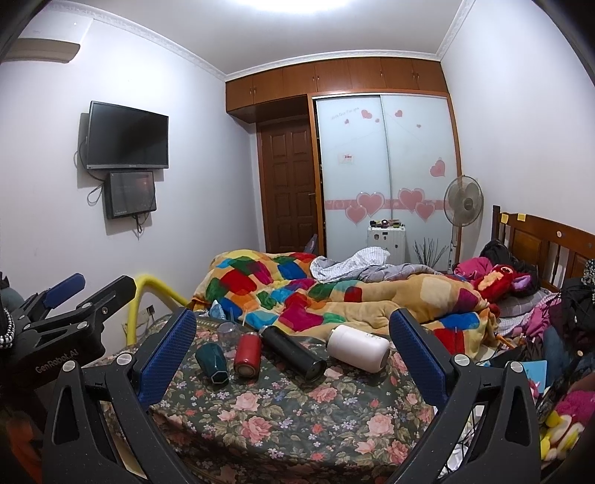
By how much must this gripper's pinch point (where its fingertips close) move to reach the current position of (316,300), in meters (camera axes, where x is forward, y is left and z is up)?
(0.891, -0.117, -0.211)

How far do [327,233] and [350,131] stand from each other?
1118mm

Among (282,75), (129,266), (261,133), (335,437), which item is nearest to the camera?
(335,437)

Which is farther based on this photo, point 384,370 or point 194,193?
point 194,193

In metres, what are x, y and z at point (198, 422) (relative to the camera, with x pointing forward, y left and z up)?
(0.340, 0.187, -0.360)

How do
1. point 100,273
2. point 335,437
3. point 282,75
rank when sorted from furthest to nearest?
point 282,75
point 100,273
point 335,437

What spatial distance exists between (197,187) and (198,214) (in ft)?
0.86

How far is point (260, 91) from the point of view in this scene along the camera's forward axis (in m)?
2.22

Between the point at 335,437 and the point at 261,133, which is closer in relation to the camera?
the point at 335,437

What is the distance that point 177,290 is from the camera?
1.74 meters

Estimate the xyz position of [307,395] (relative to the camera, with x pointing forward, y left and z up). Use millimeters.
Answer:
(413, -36, -316)

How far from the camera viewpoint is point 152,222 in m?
1.49

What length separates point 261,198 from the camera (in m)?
3.20

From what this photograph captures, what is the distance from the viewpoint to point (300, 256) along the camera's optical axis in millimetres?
1428

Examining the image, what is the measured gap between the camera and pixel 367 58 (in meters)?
1.78

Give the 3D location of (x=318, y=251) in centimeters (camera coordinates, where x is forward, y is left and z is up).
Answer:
(251.7, -31.3, -5.6)

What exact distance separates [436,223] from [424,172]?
527 millimetres

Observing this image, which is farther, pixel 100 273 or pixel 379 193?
pixel 379 193

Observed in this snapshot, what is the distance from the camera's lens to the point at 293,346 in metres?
0.50

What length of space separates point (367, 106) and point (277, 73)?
3.576ft

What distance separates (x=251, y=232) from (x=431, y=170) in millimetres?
2370

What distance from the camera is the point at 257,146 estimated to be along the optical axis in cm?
303.9

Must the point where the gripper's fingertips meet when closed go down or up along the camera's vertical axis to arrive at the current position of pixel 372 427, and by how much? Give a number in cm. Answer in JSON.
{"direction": "down", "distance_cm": 29.7}

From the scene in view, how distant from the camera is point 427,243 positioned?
2.09 m

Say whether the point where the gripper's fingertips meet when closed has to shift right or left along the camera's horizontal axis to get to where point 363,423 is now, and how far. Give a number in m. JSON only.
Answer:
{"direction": "right", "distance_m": 0.136}

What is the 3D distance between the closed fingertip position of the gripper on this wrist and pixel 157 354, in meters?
0.08

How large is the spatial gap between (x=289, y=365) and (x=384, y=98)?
2.51 metres
